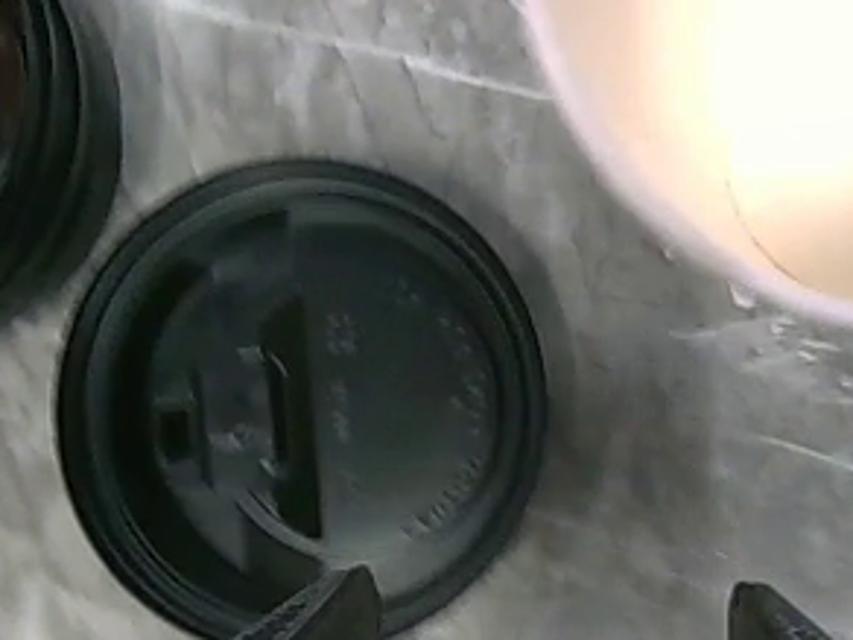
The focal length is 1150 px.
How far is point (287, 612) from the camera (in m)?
0.129
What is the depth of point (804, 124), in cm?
21.2
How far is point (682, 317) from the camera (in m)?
0.219
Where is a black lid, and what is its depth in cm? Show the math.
Position in the image: (302, 378)
Edge pixels: (58, 407), (543, 390)
Size in pixels = √((543 − 58)² + (407 − 390)²) = 485 px
True size ≈ 9.1 cm
Distance from the camera = focal length × true size ÷ size in pixels = 1150 × 9.1 ÷ 485 = 21.6 cm
